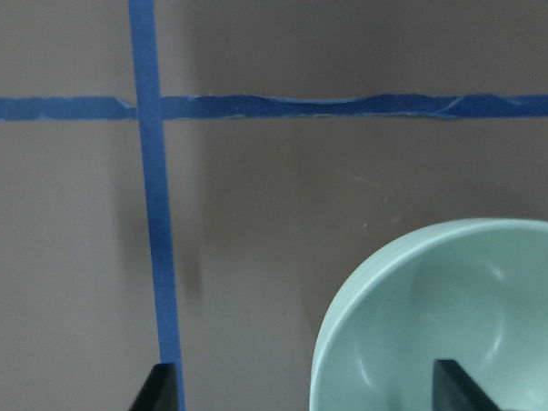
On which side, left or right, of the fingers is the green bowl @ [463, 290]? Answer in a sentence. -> From the hand's current position, the green bowl @ [463, 290] is to the right.
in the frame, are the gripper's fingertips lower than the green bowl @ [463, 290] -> Yes.
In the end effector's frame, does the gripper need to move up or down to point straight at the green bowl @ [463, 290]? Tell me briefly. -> Move the gripper up.
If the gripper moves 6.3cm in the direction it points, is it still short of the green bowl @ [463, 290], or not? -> No.
